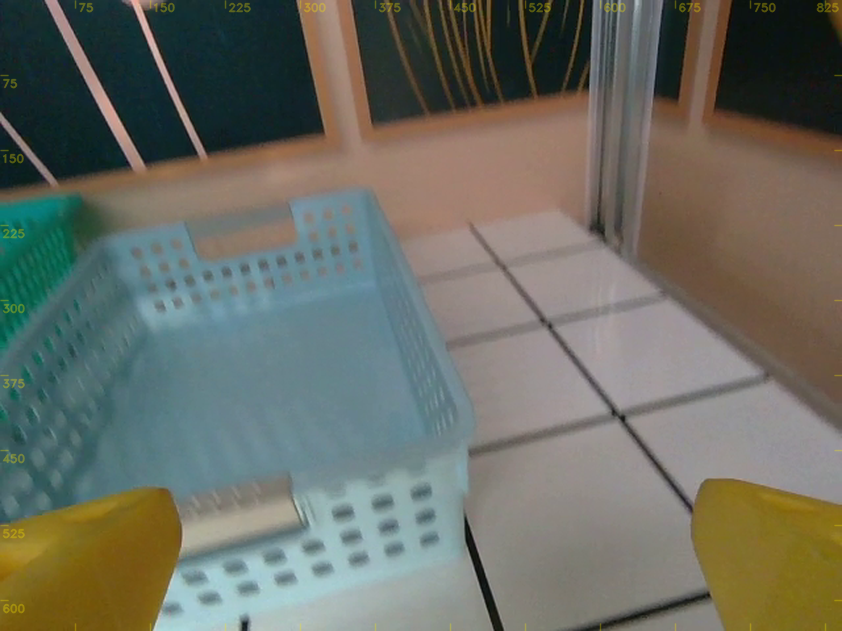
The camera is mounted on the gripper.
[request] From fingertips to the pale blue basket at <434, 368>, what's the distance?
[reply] Approximately 0.128 metres.
